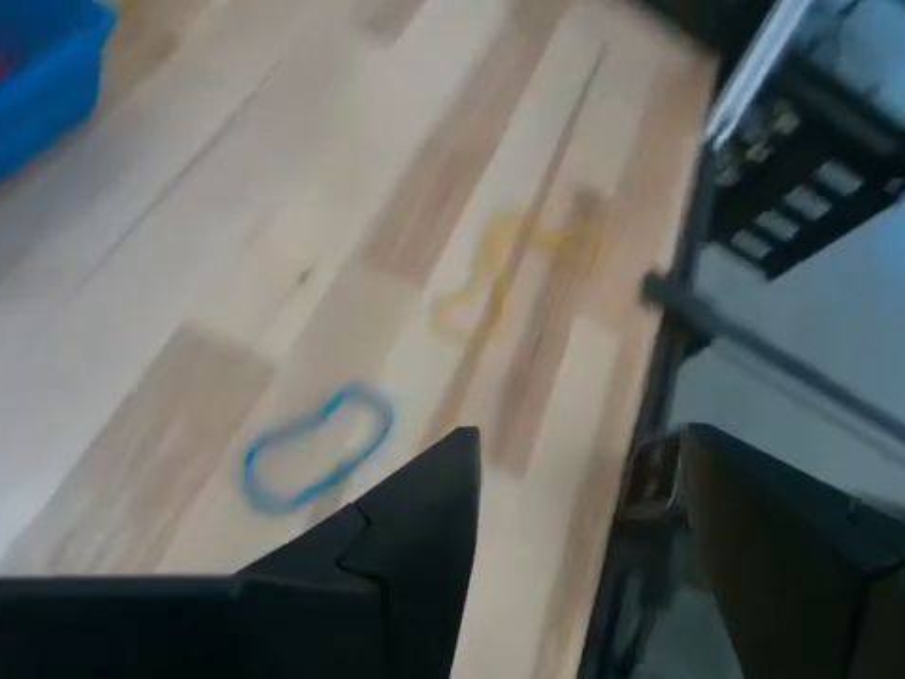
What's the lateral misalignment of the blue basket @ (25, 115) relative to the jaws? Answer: left: 0.22 m
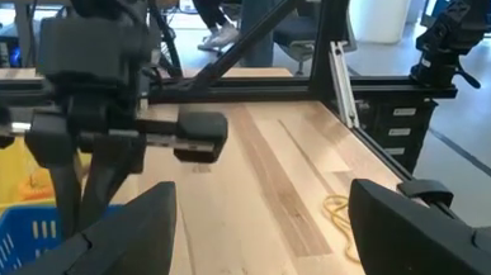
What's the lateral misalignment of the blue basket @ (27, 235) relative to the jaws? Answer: left: 0.17 m
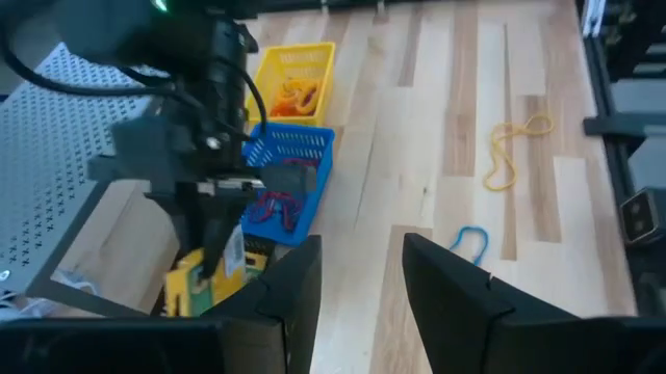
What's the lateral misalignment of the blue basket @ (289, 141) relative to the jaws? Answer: left: 0.07 m
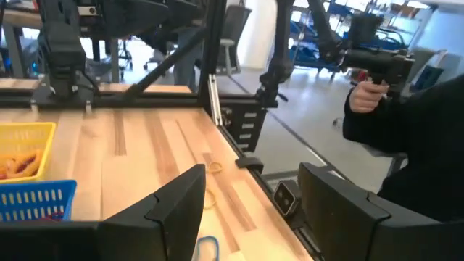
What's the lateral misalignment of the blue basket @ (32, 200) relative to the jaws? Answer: left: 0.27 m
